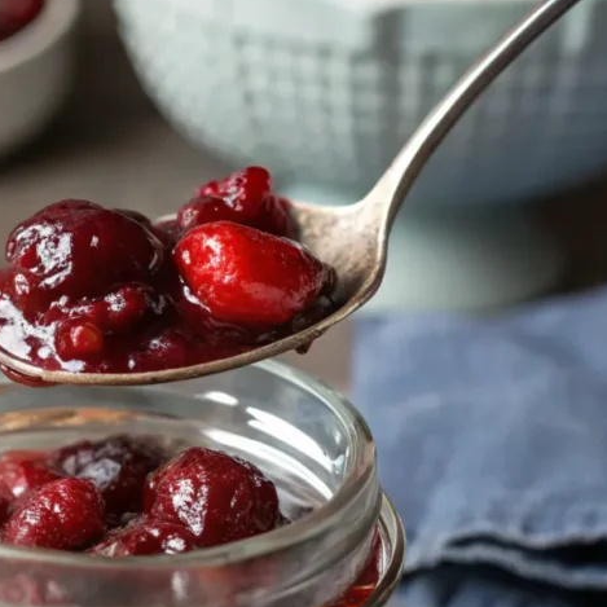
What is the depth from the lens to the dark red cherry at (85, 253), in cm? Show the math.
Opposite edges: (4, 258), (165, 246)
Actual span across the line of sight ~ 2.9 cm
Span in pixels = sqrt((165 - 4)**2 + (258 - 246)**2) = 161 px
Focal length ~ 3190 px
Depth = focal length * actual span / span in pixels = 3190 * 2.9 / 161 = 57.5 cm
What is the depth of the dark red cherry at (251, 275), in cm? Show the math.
Opposite edges: (174, 248), (321, 295)
Actual span across the line of sight ~ 2.7 cm
Span in pixels = sqrt((321 - 174)**2 + (295 - 248)**2) = 154 px
Depth = focal length * actual span / span in pixels = 3190 * 2.7 / 154 = 55.9 cm
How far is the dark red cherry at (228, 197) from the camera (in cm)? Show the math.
Opposite edges: (176, 218), (293, 222)
Actual span across the line of sight ~ 2.2 cm
Span in pixels = sqrt((293 - 176)**2 + (222 - 218)**2) = 117 px
Depth = focal length * actual span / span in pixels = 3190 * 2.2 / 117 = 60.0 cm
